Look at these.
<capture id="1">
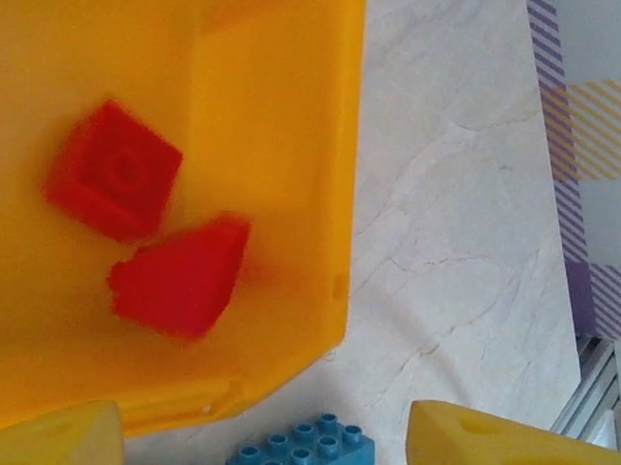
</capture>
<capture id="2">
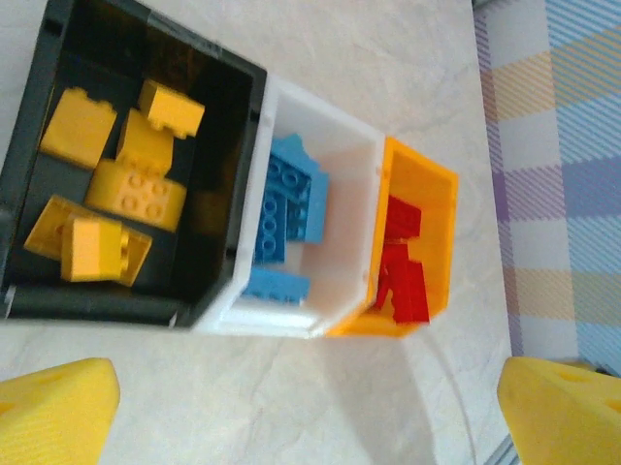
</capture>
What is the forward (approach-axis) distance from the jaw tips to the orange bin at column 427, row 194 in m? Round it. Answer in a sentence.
That'd be 0.31 m.
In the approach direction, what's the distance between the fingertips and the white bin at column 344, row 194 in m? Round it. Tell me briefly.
Around 0.25 m to go.
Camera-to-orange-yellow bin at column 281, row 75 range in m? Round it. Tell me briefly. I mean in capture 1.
Close to 0.16 m.
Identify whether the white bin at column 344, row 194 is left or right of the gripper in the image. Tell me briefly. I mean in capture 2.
Going by the photo, right.
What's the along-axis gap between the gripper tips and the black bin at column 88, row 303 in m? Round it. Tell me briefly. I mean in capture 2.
About 0.11 m.
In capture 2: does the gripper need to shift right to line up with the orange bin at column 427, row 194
yep
